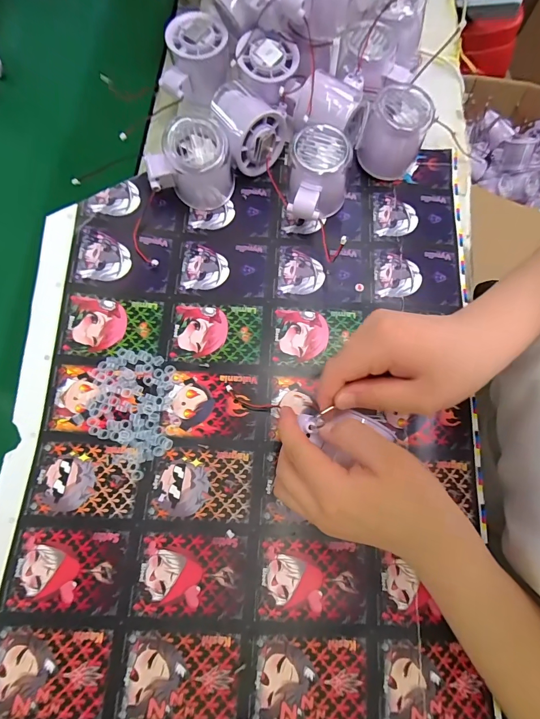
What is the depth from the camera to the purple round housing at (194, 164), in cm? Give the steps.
Opposite edges: (191, 116), (191, 209)
Physical size across the view ≈ 8.7 cm
Size in the image = 209 - 116 = 93 px
Focal length ≈ 350 px
Distance from the camera = focal length × physical size / size in the image = 350 × 8.7 / 93 = 32.7 cm
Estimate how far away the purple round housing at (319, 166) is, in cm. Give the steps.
Opposite edges: (322, 124), (319, 219)
Physical size across the view ≈ 9.0 cm
Size in the image = √((322 - 319)² + (219 - 124)²) = 95 px
Distance from the camera = focal length × physical size / size in the image = 350 × 9.0 / 95 = 33.2 cm
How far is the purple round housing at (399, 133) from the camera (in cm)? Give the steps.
Opposite edges: (413, 85), (370, 177)
Physical size across the view ≈ 10.0 cm
Size in the image = √((413 - 370)² + (177 - 85)²) = 102 px
Distance from the camera = focal length × physical size / size in the image = 350 × 10.0 / 102 = 34.3 cm
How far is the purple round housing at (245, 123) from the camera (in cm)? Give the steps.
Opposite edges: (227, 82), (265, 173)
Physical size across the view ≈ 9.7 cm
Size in the image = √((265 - 227)² + (173 - 82)²) = 99 px
Distance from the camera = focal length × physical size / size in the image = 350 × 9.7 / 99 = 34.3 cm
